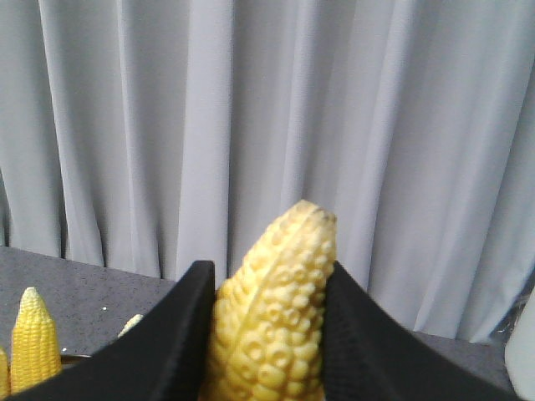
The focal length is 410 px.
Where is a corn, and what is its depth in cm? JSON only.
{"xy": [264, 355], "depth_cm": 8.4}
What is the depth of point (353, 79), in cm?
59.1
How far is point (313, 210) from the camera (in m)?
0.106
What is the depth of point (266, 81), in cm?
62.4
